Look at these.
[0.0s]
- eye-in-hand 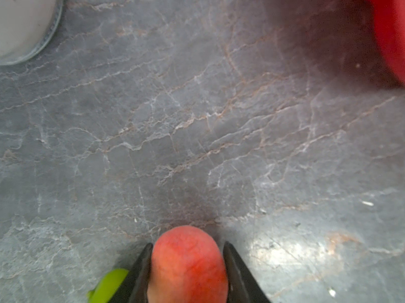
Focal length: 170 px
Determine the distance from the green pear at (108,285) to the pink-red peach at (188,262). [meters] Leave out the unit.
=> 0.050
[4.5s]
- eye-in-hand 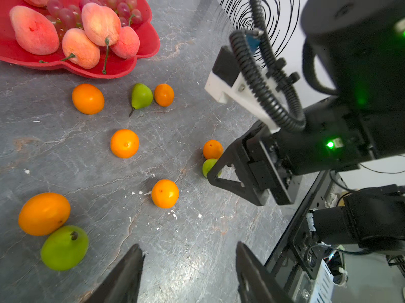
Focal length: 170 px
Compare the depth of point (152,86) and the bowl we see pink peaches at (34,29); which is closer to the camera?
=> bowl we see pink peaches at (34,29)
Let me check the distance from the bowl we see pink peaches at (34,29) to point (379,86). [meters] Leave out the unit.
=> 0.296
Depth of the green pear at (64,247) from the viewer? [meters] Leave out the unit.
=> 0.122
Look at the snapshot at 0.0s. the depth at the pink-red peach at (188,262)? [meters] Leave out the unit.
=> 0.076
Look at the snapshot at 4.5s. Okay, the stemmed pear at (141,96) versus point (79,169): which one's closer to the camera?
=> point (79,169)
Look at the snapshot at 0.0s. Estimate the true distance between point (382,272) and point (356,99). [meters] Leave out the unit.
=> 0.093
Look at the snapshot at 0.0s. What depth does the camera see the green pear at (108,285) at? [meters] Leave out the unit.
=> 0.088
